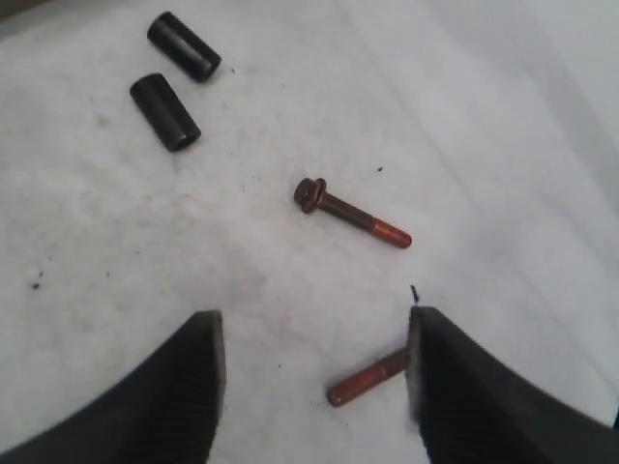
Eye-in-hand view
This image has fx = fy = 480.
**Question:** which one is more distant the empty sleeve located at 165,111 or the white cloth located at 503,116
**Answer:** The white cloth.

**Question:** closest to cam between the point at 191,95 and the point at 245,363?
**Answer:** The point at 245,363.

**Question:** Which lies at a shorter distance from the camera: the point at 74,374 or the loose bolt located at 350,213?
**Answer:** The point at 74,374.

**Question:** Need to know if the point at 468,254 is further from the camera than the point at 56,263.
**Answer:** Yes.

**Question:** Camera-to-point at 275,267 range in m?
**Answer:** 0.234 m.

